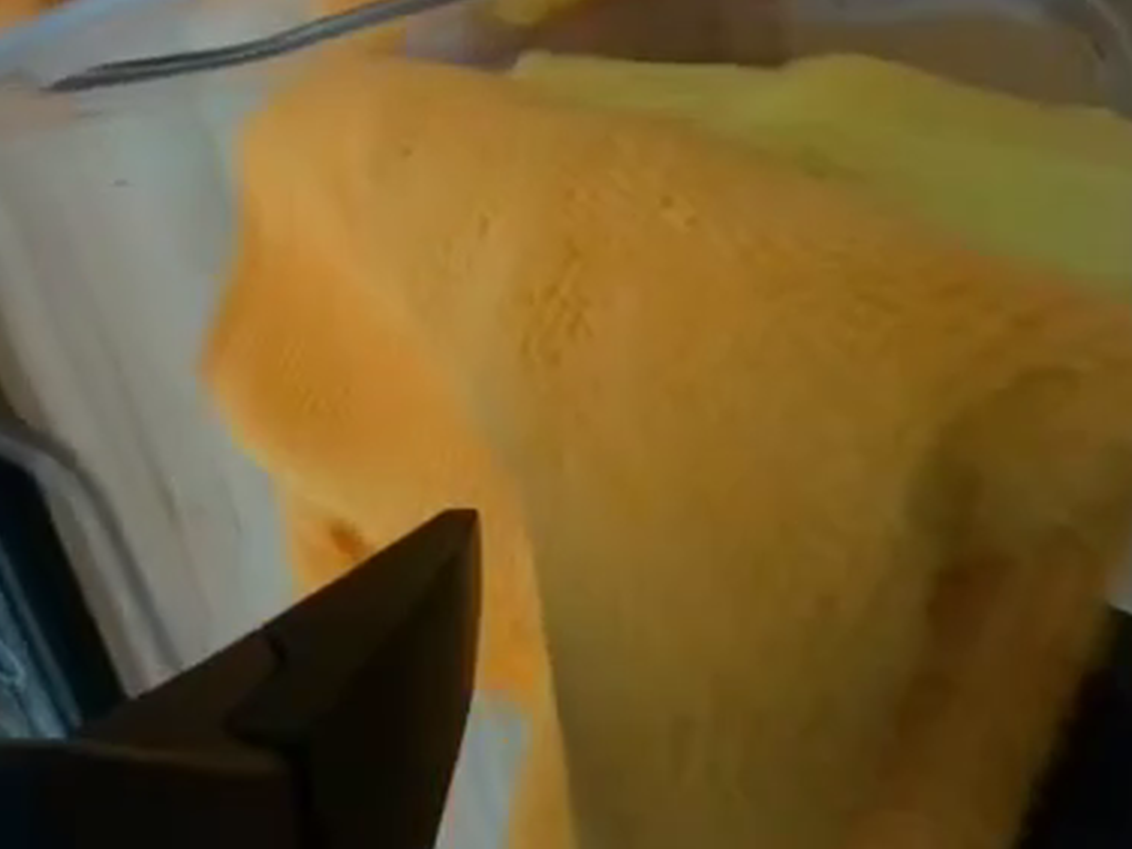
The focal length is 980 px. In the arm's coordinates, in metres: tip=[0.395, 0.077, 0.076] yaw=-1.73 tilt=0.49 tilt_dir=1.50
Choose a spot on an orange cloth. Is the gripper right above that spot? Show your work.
Orange cloth: at (787, 450)
Spot straight below the gripper: (703, 568)
Offset right in the picture ≈ 0.014 m
Offset up in the picture ≈ 0.025 m
Picture right, in the arm's axes = (cos(yaw), sin(yaw)) = (cos(-1.73), sin(-1.73)) = (-0.159, -0.987)
Picture up, in the arm's axes = (-sin(yaw), cos(yaw)) = (0.987, -0.159)
Move = offset right * picture right + offset up * picture up = 0.014 * (-0.159, -0.987) + 0.025 * (0.987, -0.159) = (0.022, -0.018) m
Goal = tip + move = (0.395, 0.077) + (0.022, -0.018) = (0.417, 0.059) m
Distance to move = sqrt(0.022^2 + (-0.018)^2) = 0.028 m
Lined up (within 0.02 m)? 0.028 >= 0.02, so no
